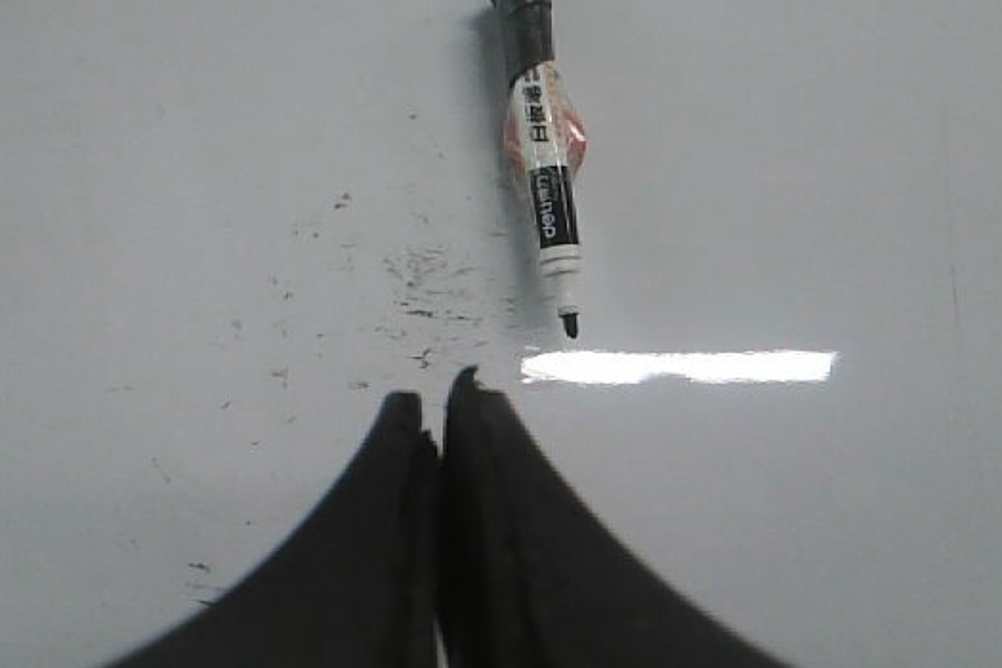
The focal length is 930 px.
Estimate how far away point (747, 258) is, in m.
0.340
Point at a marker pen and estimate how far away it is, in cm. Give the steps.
Position in the image: (544, 130)
Edges: (507, 154), (583, 136)
Apparent size = √((583 - 507)² + (154 - 136)²) = 78 px
Physical size ≈ 2.9 cm
Depth = focal length × physical size / apparent size = 930 × 2.9 / 78 = 34.6 cm
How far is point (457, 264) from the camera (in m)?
0.341
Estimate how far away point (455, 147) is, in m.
0.349
